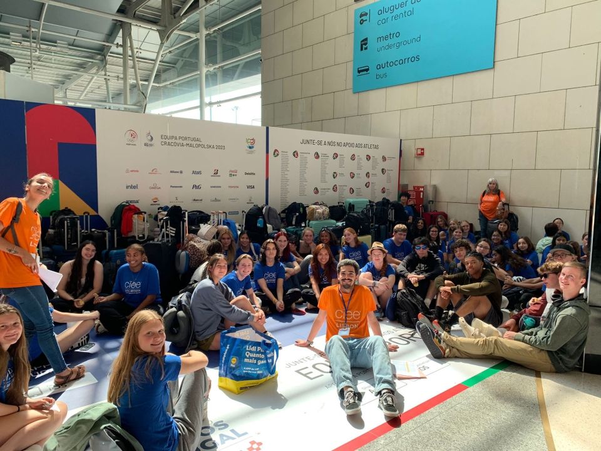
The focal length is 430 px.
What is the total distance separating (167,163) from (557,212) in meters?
8.10

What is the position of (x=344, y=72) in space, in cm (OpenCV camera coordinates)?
(134, -466, 1321)

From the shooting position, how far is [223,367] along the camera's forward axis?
363 cm

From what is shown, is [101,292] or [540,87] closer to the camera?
[101,292]

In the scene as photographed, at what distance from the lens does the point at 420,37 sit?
1128cm

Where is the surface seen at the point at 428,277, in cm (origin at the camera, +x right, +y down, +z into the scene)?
(165, 67, 559)

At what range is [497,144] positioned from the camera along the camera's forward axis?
33.3 feet

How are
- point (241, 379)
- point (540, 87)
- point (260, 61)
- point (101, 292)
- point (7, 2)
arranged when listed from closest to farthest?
point (241, 379) → point (101, 292) → point (540, 87) → point (7, 2) → point (260, 61)

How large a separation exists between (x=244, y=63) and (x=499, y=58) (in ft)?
34.3

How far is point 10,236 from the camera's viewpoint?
325 centimetres

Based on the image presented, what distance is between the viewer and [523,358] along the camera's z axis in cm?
400

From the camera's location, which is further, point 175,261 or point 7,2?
point 7,2

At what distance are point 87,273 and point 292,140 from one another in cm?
600

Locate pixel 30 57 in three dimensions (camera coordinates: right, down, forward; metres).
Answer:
(-9.62, -6.00, 15.48)

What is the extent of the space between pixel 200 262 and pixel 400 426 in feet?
12.4

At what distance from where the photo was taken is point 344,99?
43.7ft

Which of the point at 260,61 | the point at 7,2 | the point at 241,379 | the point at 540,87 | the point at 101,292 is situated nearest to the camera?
the point at 241,379

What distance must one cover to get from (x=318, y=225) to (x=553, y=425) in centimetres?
639

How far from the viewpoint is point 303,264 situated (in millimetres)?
6738

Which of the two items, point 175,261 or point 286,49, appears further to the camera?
point 286,49

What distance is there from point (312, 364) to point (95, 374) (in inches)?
77.4

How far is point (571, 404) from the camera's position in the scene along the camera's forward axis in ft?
11.3

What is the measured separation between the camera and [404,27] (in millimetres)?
11609
